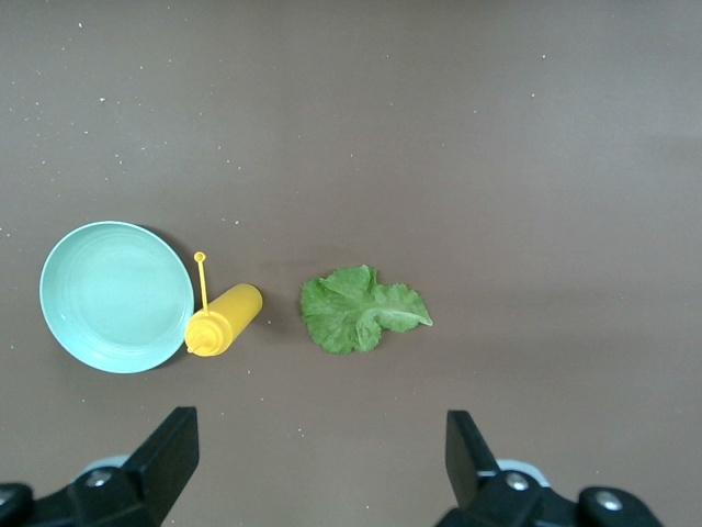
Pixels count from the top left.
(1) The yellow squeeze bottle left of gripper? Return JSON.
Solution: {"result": true}
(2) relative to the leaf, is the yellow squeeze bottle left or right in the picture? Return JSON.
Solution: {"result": "left"}
